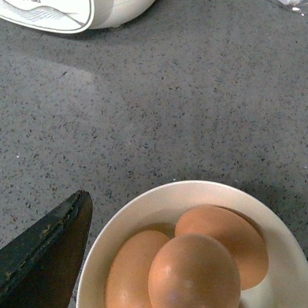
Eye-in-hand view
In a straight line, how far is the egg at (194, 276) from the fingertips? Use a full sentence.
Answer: The gap between the jaw tips and the egg at (194, 276) is about 4.3 cm.
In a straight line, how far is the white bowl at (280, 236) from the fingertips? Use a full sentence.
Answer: The gap between the jaw tips and the white bowl at (280, 236) is about 8.7 cm.
